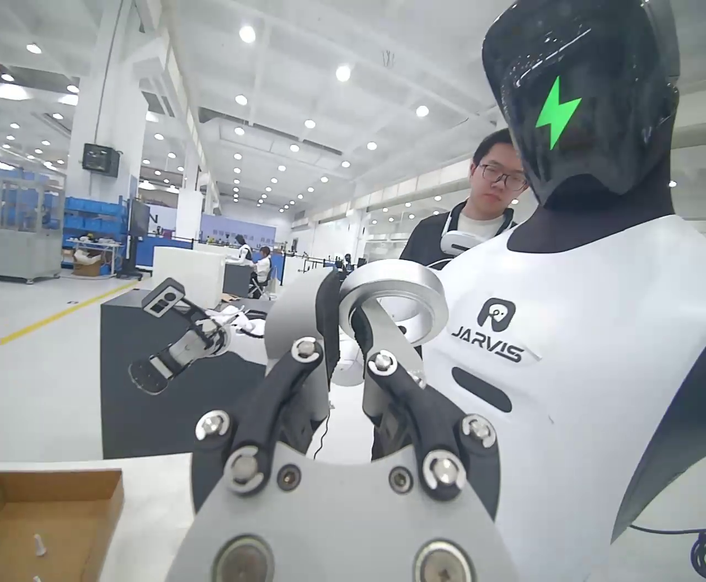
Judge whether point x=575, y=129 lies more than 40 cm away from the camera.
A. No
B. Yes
A.
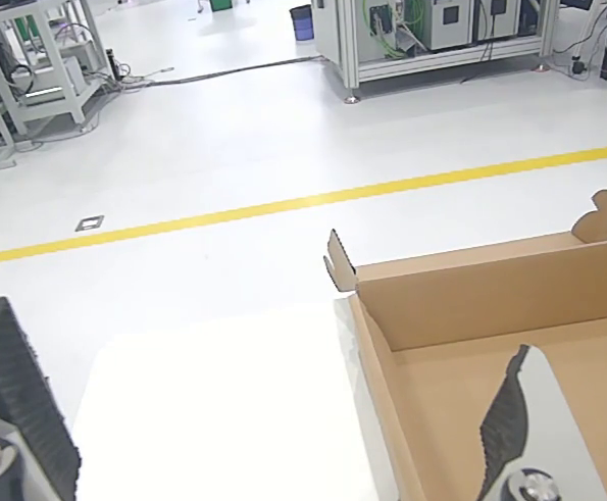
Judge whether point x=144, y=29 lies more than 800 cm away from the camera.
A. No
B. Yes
A.
